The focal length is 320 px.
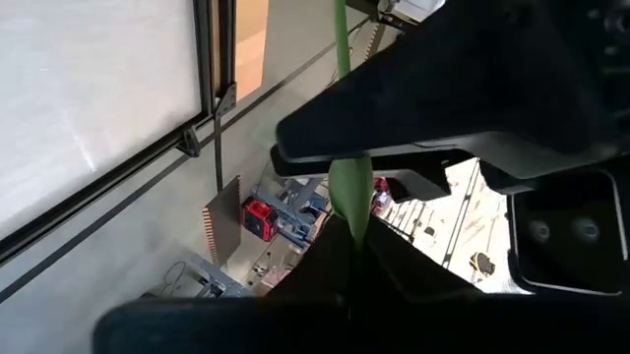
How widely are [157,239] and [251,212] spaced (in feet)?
4.146

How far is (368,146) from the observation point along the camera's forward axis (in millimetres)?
94

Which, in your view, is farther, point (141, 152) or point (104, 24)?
point (141, 152)

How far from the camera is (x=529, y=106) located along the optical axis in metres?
0.087

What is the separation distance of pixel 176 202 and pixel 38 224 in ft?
6.443

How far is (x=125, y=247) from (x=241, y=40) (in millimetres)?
1940

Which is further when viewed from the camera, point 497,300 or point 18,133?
point 18,133

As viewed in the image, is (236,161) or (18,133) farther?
(236,161)

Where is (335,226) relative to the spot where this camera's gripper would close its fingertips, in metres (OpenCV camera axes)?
(-0.004, -0.004, -0.019)

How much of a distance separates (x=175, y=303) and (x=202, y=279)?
133.27 inches

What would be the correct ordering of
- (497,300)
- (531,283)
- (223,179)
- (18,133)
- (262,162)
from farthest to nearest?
1. (262,162)
2. (223,179)
3. (18,133)
4. (531,283)
5. (497,300)

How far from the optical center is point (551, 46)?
8.8cm

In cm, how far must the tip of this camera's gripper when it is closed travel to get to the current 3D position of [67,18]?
38.7

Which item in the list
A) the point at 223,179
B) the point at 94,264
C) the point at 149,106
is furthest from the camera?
the point at 223,179

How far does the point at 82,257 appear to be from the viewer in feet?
5.719

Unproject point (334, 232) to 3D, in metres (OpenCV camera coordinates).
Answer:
(0.006, 0.016, 0.085)

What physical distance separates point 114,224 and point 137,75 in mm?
1716

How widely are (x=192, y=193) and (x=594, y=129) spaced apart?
252.8cm

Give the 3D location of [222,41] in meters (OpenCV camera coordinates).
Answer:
(-0.150, -0.221, 0.532)

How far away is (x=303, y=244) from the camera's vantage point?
3468 mm

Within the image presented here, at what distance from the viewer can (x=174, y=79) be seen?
1.648 ft

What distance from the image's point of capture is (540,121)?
8.5cm

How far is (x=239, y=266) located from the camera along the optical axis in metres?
4.257

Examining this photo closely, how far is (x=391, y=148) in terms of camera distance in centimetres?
9.6

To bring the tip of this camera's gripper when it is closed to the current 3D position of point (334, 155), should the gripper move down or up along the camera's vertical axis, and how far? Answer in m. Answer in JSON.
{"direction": "up", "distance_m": 0.024}

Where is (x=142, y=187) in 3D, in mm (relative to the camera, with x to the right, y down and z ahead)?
(-1017, 78, 1897)

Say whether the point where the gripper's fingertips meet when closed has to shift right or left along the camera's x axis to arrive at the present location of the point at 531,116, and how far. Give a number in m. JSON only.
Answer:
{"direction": "right", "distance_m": 0.049}
